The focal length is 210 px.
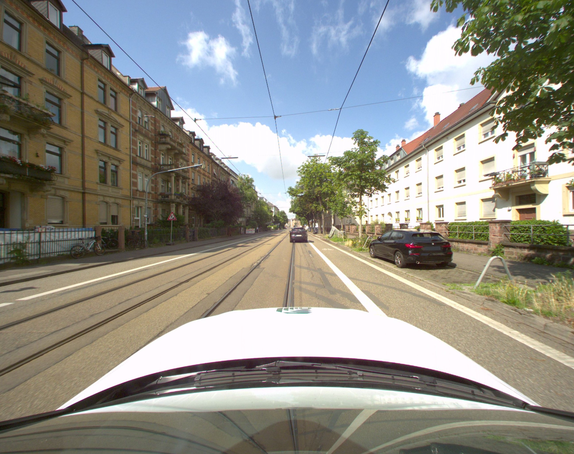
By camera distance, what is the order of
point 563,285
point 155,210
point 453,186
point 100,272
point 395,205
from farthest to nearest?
point 395,205 → point 155,210 → point 453,186 → point 100,272 → point 563,285

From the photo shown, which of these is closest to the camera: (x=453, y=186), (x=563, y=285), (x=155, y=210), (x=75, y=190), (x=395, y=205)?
(x=563, y=285)

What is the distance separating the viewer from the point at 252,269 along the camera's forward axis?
7889 mm

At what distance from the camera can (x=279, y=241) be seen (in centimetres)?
2413

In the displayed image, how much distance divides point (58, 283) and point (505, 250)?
1589 cm

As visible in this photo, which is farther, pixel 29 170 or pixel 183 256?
pixel 29 170

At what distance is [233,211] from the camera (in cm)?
3244

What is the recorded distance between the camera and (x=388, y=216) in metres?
34.5

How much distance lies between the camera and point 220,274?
6.92 m

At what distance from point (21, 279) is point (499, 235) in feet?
57.9

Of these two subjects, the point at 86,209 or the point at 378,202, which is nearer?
the point at 86,209

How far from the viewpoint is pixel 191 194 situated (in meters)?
35.4

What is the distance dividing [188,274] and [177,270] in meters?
1.25

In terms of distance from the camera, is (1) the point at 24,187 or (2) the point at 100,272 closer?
(2) the point at 100,272

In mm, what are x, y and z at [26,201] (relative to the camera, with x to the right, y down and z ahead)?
(-17036, -1520, 13848)

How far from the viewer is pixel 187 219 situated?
99.5 feet

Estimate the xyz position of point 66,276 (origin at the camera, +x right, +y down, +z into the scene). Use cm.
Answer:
(-753, 169, 722)

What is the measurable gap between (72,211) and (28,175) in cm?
416

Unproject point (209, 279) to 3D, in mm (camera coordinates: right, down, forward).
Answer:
(-2420, 1579, 6390)

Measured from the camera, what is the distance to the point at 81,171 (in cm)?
1742

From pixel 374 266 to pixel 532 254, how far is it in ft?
18.6

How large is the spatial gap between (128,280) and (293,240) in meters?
15.5

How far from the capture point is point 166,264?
920 centimetres
